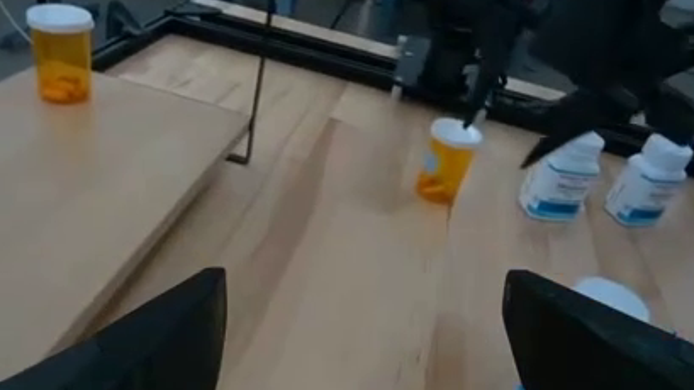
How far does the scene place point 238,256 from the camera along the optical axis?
39.3 centimetres

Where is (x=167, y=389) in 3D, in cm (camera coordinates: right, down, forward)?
(-2.5, 2.7, 7.4)

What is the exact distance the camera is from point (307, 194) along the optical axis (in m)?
0.479

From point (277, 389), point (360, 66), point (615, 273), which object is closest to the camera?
point (277, 389)

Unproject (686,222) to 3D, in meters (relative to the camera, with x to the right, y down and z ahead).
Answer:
(0.354, 0.029, 0.583)

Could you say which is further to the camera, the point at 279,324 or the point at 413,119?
the point at 413,119

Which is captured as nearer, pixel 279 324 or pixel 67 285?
pixel 67 285

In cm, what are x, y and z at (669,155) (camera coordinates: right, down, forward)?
(29.8, -3.7, 51.8)

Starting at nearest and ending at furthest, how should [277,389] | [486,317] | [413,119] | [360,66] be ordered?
[277,389] < [486,317] < [413,119] < [360,66]

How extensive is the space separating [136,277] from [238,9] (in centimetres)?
58.5

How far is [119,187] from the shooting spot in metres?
0.356

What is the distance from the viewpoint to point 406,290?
0.403 m

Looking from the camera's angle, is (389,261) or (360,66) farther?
(360,66)

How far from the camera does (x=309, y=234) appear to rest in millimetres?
432

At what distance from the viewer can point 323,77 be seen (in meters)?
0.703

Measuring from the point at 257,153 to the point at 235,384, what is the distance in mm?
257

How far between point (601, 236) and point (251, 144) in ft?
1.107

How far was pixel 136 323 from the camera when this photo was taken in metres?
0.077

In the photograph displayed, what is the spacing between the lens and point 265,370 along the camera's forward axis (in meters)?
0.318

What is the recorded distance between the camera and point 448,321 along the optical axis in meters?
0.385

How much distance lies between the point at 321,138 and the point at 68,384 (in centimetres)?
51.4

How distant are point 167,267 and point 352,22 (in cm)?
291.4

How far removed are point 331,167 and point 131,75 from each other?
0.846 ft
